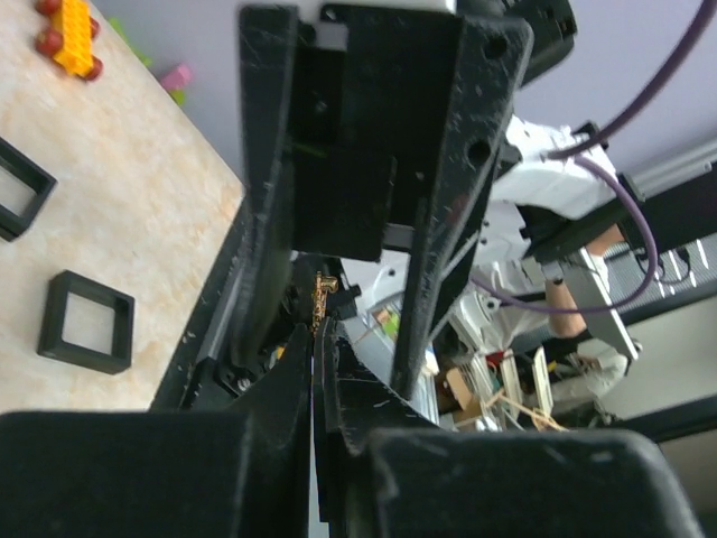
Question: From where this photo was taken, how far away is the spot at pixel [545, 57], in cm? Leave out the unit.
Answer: 25.0

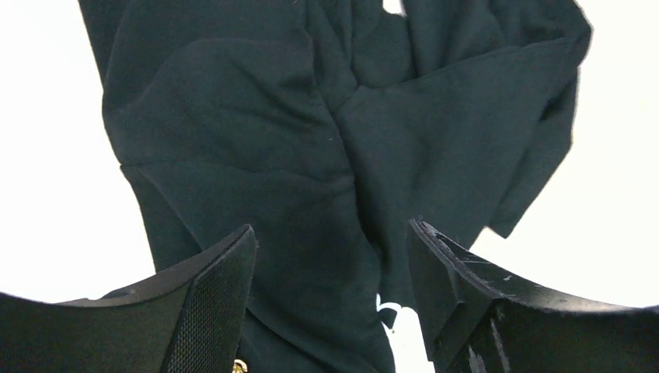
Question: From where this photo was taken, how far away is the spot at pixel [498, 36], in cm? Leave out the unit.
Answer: 23.9

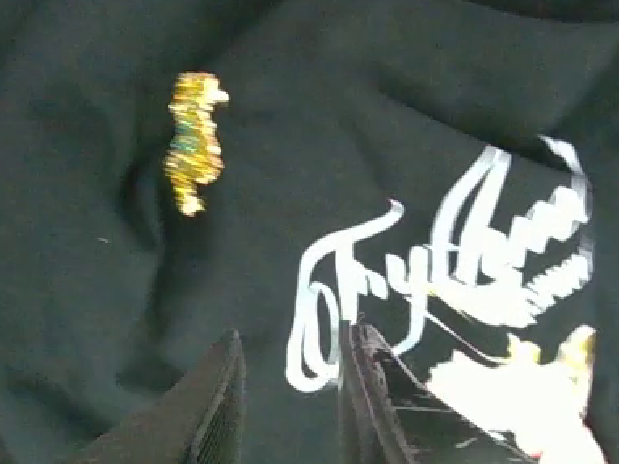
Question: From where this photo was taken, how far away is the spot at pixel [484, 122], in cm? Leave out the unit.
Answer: 21.8

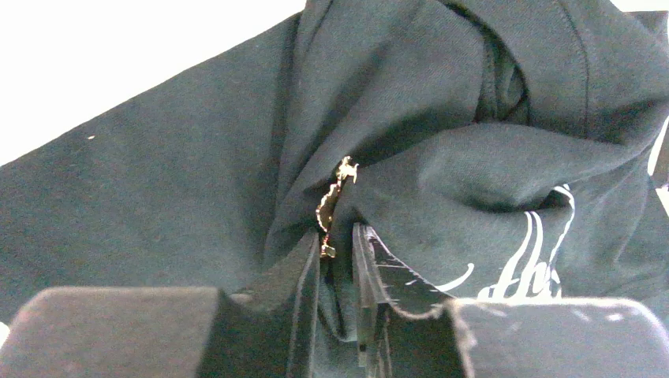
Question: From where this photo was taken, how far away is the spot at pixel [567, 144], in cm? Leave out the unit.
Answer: 14.0

